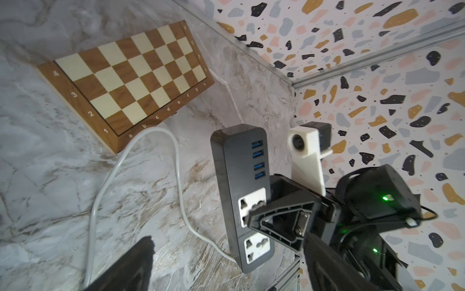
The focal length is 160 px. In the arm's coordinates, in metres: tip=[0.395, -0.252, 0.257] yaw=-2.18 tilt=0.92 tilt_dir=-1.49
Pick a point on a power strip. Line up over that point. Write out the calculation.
Power strip: at (239, 146)
Where the gripper would land: (122, 191)
Gap right in the image ≈ 0.044 m
Gap up in the image ≈ 0.058 m
Image right, in the arm's axes = (cos(yaw), sin(yaw)) = (cos(-2.18), sin(-2.18)) = (-0.572, -0.820)
Image up, in the arm's axes = (-sin(yaw), cos(yaw)) = (0.820, -0.572)
Move = gap right × image right + gap up × image up = 0.044 × (-0.572, -0.820) + 0.058 × (0.820, -0.572) = (0.022, -0.069) m
Target = tip + move = (0.395, -0.252) + (0.022, -0.069) = (0.417, -0.321) m
Distance to move = √(0.022² + (-0.069)²) = 0.072 m
Lined up to begin with (within 0.02 m)? 0.072 ≥ 0.02, so no
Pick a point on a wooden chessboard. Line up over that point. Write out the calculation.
Wooden chessboard: at (126, 83)
Where the gripper would land: (122, 191)
Gap right in the image ≈ -0.006 m (measured in the arm's xy plane; from this camera angle, the point appears right of the landing spot)
Gap up in the image ≈ 0.158 m
Image right, in the arm's axes = (cos(yaw), sin(yaw)) = (cos(-2.18), sin(-2.18)) = (-0.572, -0.820)
Image up, in the arm's axes = (-sin(yaw), cos(yaw)) = (0.820, -0.572)
Move = gap right × image right + gap up × image up = -0.006 × (-0.572, -0.820) + 0.158 × (0.820, -0.572) = (0.133, -0.085) m
Target = tip + move = (0.395, -0.252) + (0.133, -0.085) = (0.528, -0.337) m
Distance to move = √(0.133² + (-0.085)²) = 0.158 m
Lined up to begin with (within 0.02 m)? 0.158 ≥ 0.02, so no
